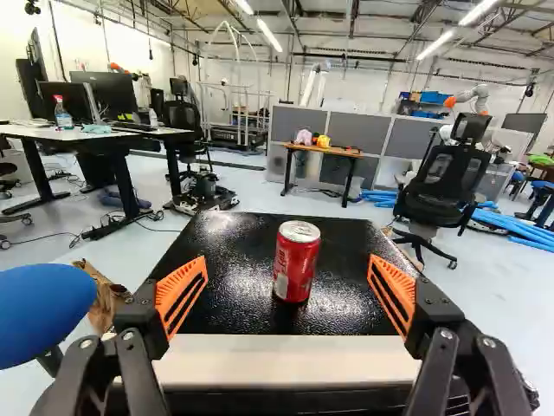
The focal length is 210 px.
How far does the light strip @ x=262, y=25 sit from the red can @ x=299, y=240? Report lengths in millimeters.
7167 mm.
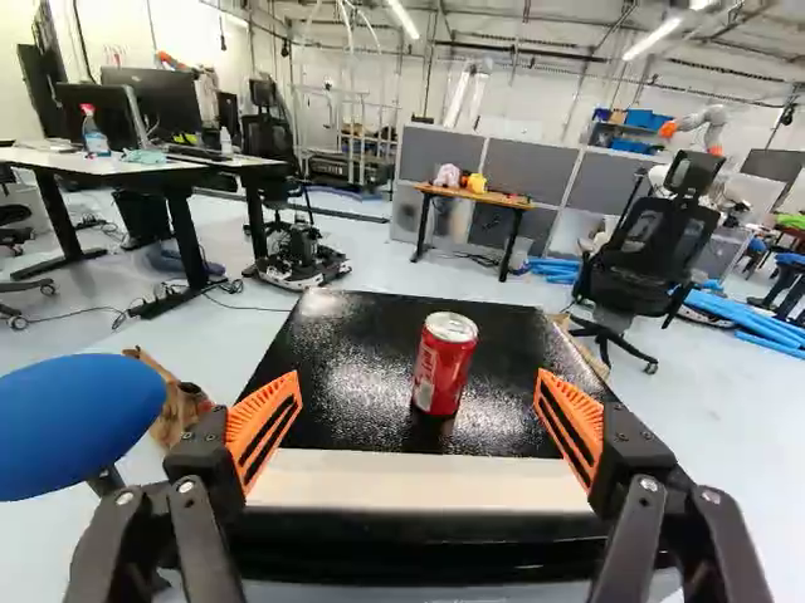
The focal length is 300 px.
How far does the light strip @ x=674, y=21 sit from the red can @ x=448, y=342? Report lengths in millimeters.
7384 mm.
